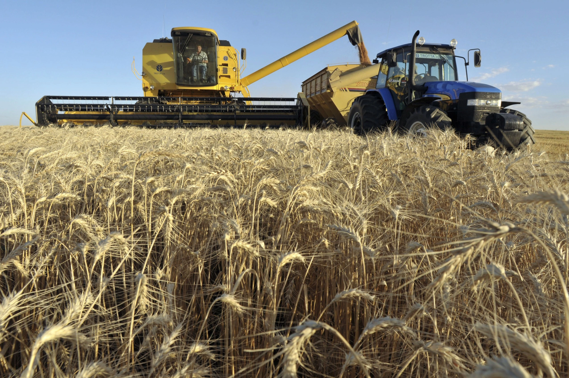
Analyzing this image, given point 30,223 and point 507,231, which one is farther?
point 30,223

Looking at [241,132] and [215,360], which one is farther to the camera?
[241,132]

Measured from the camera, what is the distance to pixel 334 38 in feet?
41.2

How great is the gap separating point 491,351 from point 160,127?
8561 millimetres

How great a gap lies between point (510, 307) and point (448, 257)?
0.84 feet

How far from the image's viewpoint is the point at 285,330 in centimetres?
141

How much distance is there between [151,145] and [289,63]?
10306 mm

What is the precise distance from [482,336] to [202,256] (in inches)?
45.3

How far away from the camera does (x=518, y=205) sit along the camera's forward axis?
1.91 m

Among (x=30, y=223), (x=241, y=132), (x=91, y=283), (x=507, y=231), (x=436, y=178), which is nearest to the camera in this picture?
(x=507, y=231)

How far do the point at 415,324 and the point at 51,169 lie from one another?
2.36 m

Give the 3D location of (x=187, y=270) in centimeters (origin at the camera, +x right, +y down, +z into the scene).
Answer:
(-43, 36, 149)

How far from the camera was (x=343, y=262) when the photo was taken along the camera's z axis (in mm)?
1424

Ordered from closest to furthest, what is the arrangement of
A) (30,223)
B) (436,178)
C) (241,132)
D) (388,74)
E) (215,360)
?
(215,360) → (30,223) → (436,178) → (241,132) → (388,74)

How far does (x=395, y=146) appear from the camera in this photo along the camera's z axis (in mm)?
3582

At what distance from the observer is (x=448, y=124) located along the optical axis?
4766 mm

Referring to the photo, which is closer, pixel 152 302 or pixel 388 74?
pixel 152 302

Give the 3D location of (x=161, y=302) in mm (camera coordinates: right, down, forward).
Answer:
(-438, 405, 1205)

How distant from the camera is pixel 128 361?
1.00 metres

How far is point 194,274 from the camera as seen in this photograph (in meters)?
1.61

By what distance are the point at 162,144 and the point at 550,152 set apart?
25.5ft

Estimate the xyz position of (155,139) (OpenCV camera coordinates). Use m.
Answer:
(-1.82, -0.70, 4.78)

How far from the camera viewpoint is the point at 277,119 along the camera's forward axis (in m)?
9.43
